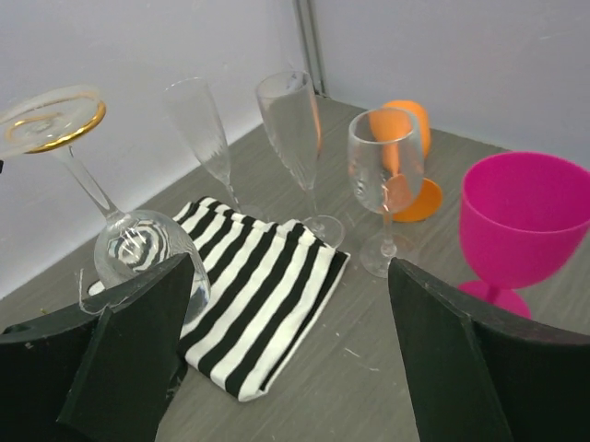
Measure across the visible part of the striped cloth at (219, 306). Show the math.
Actual size ≈ 19.8 cm
Endpoints: (185, 357), (276, 223)
Size in the image = √((276 − 185)² + (357 − 223)²) = 162 px
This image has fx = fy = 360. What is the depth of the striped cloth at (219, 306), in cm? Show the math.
Distance from the camera = focal length × actual size / size in the image = 360 × 19.8 / 162 = 44.0 cm
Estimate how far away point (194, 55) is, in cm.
60.2
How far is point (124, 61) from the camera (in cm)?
53.2
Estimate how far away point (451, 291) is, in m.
0.105
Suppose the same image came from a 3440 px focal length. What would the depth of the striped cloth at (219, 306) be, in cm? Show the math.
Distance from the camera = focal length × actual size / size in the image = 3440 × 19.8 / 162 = 420.4 cm
